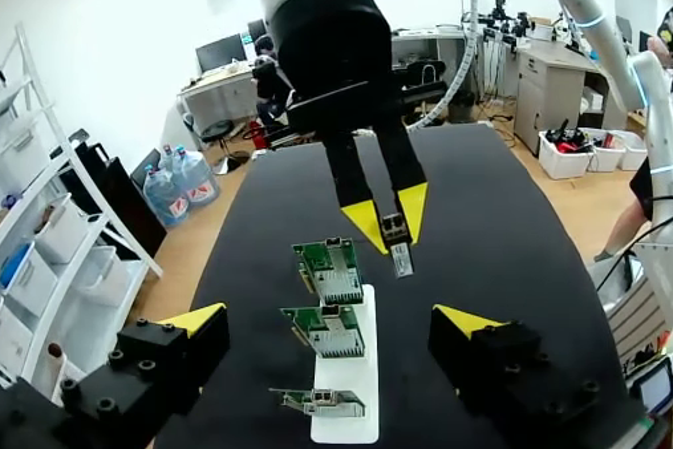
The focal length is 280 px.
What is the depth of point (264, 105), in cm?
195.5
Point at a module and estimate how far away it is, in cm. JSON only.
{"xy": [328, 266], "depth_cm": 30.7}
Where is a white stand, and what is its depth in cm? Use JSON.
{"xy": [339, 373], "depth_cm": 30.9}
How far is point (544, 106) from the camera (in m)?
1.374
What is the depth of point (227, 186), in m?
2.205
